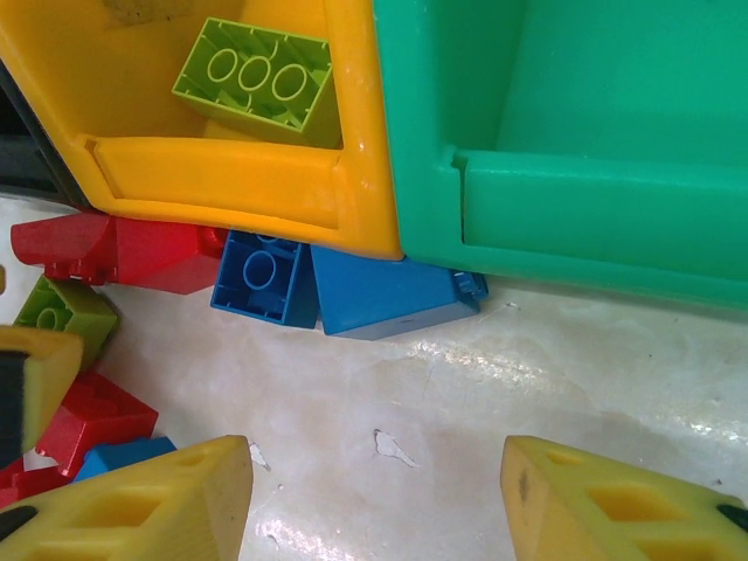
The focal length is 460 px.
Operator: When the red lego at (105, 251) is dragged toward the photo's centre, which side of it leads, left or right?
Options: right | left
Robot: right
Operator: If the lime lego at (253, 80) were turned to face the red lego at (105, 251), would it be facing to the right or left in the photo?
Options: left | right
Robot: left
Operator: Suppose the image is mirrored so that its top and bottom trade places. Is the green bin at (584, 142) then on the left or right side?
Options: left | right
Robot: right
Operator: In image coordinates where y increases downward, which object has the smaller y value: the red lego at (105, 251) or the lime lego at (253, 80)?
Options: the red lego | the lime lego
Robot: the lime lego
